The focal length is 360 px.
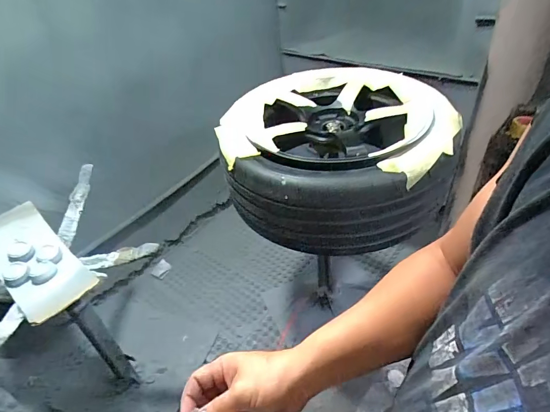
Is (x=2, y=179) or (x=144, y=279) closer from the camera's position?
(x=2, y=179)

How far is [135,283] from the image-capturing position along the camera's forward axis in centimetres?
187.7

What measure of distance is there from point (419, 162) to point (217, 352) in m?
1.24

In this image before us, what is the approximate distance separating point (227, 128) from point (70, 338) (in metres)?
1.31

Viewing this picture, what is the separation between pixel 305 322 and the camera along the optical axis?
1673mm

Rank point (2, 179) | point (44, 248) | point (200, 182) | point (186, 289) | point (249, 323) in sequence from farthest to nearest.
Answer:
point (200, 182)
point (186, 289)
point (249, 323)
point (2, 179)
point (44, 248)

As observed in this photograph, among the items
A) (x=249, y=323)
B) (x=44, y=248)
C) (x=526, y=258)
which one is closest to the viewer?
(x=526, y=258)

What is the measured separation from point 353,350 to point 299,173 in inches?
18.58

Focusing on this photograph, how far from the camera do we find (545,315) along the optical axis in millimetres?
222

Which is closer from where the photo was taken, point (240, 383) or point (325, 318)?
point (240, 383)

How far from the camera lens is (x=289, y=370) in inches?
15.18

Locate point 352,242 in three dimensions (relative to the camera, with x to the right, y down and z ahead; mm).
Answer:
(187, 88, 868)

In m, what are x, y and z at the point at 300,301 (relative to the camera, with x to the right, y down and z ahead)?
(0.122, 0.469, 1.763)

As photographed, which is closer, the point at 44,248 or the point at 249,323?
the point at 44,248

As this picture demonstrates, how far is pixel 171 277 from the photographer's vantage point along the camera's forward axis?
193.8 centimetres

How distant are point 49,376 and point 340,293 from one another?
4.302 feet

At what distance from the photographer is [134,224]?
1.96 metres

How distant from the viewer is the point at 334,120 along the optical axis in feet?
3.45

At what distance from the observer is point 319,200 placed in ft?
2.56

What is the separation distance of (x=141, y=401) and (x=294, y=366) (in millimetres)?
1333

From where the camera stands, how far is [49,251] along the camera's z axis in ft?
3.41

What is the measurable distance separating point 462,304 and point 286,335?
4.567 ft

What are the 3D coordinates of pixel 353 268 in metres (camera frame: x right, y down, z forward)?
(0.401, 0.322, 1.850)
